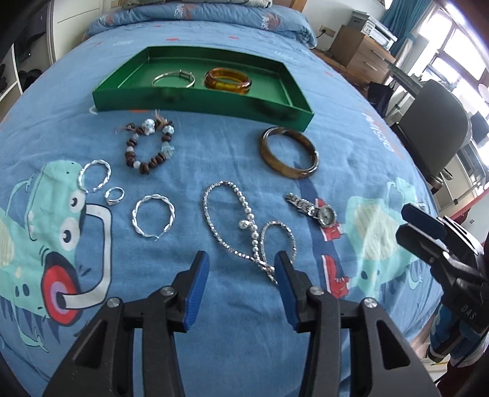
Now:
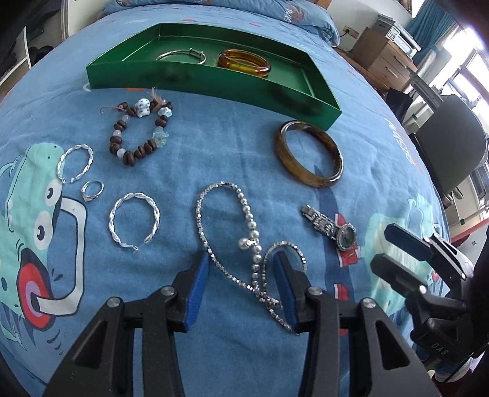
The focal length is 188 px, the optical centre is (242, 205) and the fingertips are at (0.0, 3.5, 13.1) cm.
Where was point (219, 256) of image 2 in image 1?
[225, 236]
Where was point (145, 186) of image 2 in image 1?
[161, 189]
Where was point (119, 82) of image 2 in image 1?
[123, 105]
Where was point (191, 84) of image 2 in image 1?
[186, 104]
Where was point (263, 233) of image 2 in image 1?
[257, 216]
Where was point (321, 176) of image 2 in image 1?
[299, 169]
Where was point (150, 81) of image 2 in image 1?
[151, 103]
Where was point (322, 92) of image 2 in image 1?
[298, 99]
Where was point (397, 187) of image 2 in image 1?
[375, 172]
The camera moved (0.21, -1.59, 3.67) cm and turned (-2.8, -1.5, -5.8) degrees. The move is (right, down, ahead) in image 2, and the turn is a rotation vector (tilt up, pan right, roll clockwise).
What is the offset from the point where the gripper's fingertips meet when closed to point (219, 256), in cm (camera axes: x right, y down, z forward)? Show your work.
Match in image 1: (225, 236)
Lens distortion: small
Without the rotation = (225, 236) rotated by (2.8, 1.5, 5.8) degrees = (227, 225)
Parallax in y = 225 − 256 = -31 px
Pixels from centre = 225 − 205 = 20 px
Depth = (focal length × move down − pixels from centre × move ahead) / parallax = (188 × (-1.59) − 20 × 3.67) / (-31) = (-298.92 − 73.4) / (-31) = -372.32 / (-31) = 12.0 cm
Right of the camera = (x − centre x) × depth / focal length = (219 − 242) × 12.0 / 188 = -1.5 cm
Down from the camera = (y − centre y) × depth / focal length = (256 − 205) × 12.0 / 188 = 3.3 cm
From the fingertips = (right, down, depth) − fingertips = (-1.5, 3.3, 12.0) − (0.0, 3.5, 13.1) = (-1.5, -0.2, -1.1) cm
Is that point where the fingertips would close? yes
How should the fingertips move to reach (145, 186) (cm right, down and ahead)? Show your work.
Match in image 1: (161, 189)
Lens distortion: too large to triangulate
Depth by eye ≈ 12.1 cm
Right of the camera ≈ -6.9 cm
Down from the camera ≈ -1.4 cm
From the fingertips = (right, down, depth) − fingertips = (-6.9, -1.4, 12.1) − (0.0, 3.5, 13.1) = (-6.9, -4.9, -1.0) cm
Is that point where the fingertips would close? no
